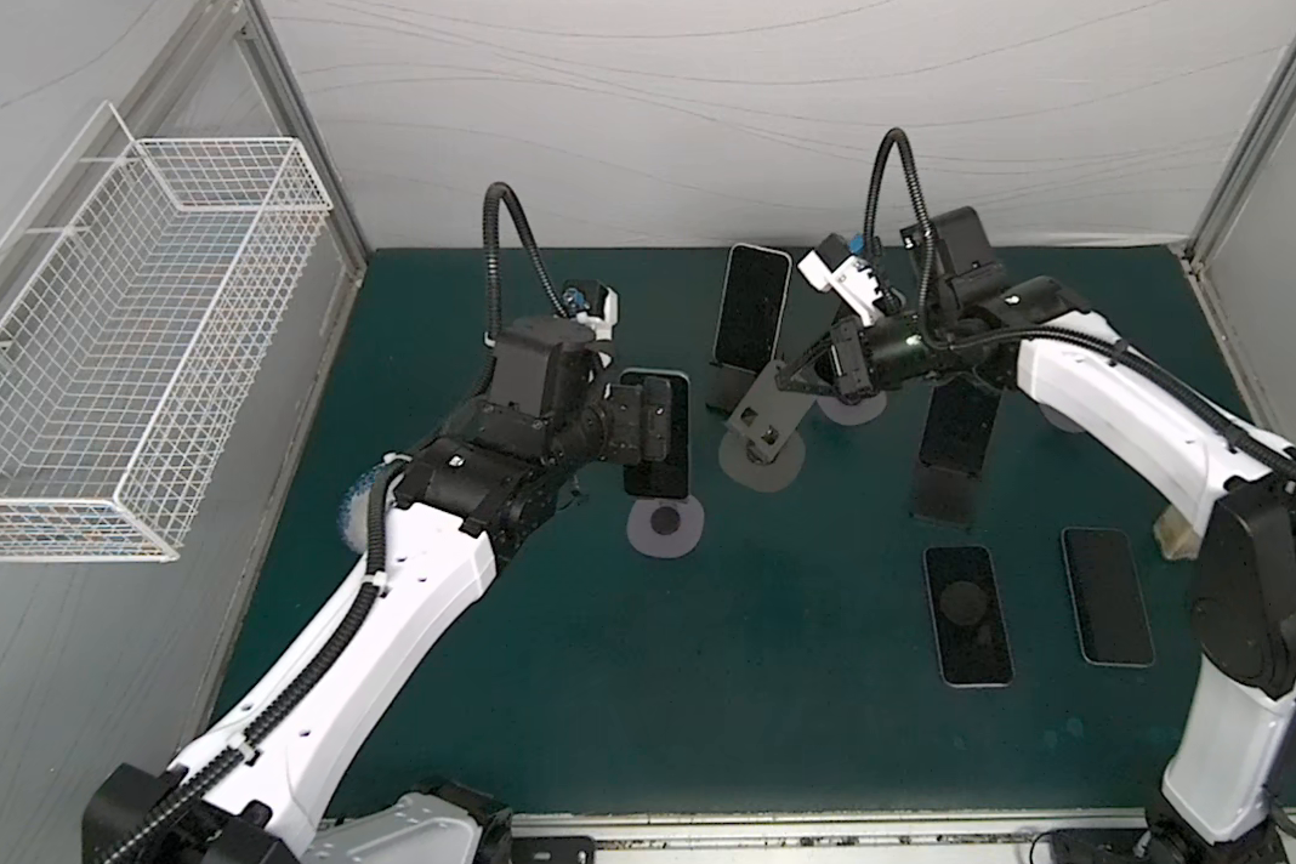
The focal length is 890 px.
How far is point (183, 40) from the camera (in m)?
0.88
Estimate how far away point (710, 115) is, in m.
1.12
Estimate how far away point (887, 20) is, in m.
0.99
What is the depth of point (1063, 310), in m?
0.65
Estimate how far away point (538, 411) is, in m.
0.59
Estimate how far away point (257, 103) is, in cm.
103.5
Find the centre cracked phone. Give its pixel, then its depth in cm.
(970, 630), 90.1 cm
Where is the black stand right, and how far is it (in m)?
(932, 499), 1.011 m
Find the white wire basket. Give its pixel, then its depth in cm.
(79, 399), 69.2 cm
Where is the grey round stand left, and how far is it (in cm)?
(663, 526), 97.6 cm
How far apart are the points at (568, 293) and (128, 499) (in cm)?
31.1
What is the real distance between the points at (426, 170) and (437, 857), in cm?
80.9
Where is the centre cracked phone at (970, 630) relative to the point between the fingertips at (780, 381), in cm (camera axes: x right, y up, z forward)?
19.5, -25.7, 7.3
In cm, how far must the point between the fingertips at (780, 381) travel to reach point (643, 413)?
15.5
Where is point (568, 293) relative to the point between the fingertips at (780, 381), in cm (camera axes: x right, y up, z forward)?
-16.9, 7.6, -14.6
